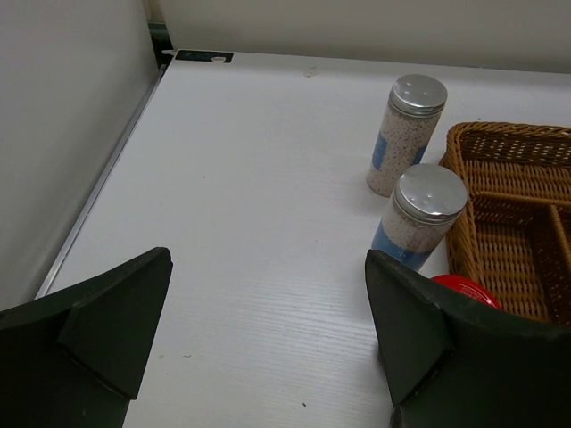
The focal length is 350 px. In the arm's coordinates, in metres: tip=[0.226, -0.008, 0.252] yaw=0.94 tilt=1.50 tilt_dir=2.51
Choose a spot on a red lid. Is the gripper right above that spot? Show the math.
Red lid: pixel (465, 285)
Going straight down, the gripper lands at: (271, 376)
Offset right in the image ≈ 0.144 m
Offset up in the image ≈ 0.037 m
Image right, in the arm's axes = (cos(yaw), sin(yaw)) = (cos(0.94), sin(0.94)) = (0.590, 0.808)
Image up, in the arm's axes = (-sin(yaw), cos(yaw)) = (-0.808, 0.590)
Move = offset right × image right + offset up × image up = 0.144 × (0.590, 0.808) + 0.037 × (-0.808, 0.590) = (0.055, 0.138) m
Target = tip + move = (0.226, -0.008) + (0.055, 0.138) = (0.281, 0.130) m
Length of the move = √(0.055² + 0.138²) = 0.149 m
Lined up (within 0.02 m)? 0.149 ≥ 0.02, so no
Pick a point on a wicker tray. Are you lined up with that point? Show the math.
Wicker tray: pixel (508, 240)
Going straight down, the gripper lands at: (271, 376)
Offset right in the image ≈ 0.287 m
Offset up in the image ≈ 0.153 m
Image right, in the arm's axes = (cos(yaw), sin(yaw)) = (cos(0.94), sin(0.94)) = (0.590, 0.808)
Image up, in the arm's axes = (-sin(yaw), cos(yaw)) = (-0.808, 0.590)
Move = offset right × image right + offset up × image up = 0.287 × (0.590, 0.808) + 0.153 × (-0.808, 0.590) = (0.046, 0.322) m
Target = tip + move = (0.226, -0.008) + (0.046, 0.322) = (0.272, 0.314) m
Length of the move = √(0.046² + 0.322²) = 0.325 m
Lined up (within 0.02 m)? 0.325 ≥ 0.02, so no
